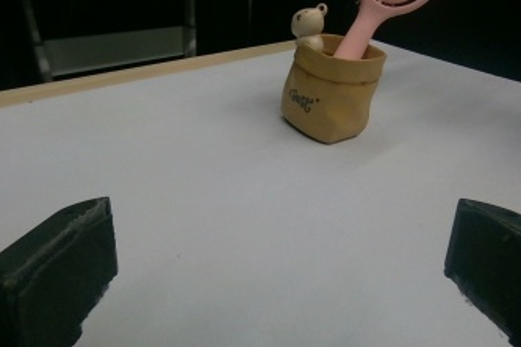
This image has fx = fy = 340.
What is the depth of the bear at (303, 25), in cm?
28.5
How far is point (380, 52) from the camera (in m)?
0.292
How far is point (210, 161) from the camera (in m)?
0.274
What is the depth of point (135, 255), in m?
0.193
